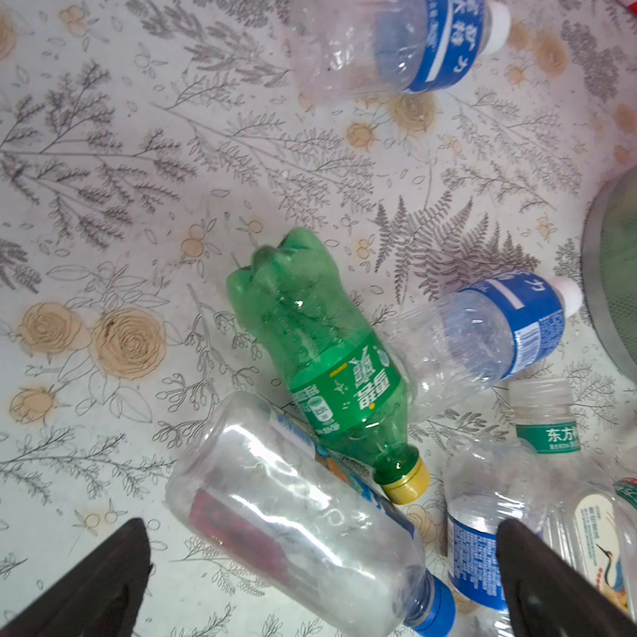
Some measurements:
larger physical object the whole green bottle at (292,303) or the green-printed label at (337,401):
the whole green bottle
spatial distance the green-printed label at (337,401) to the whole green bottle at (292,303):
0.05 metres
the whole green bottle at (292,303) width, estimated:
0.06 metres
the green-printed label at (337,401) - width:
0.03 metres
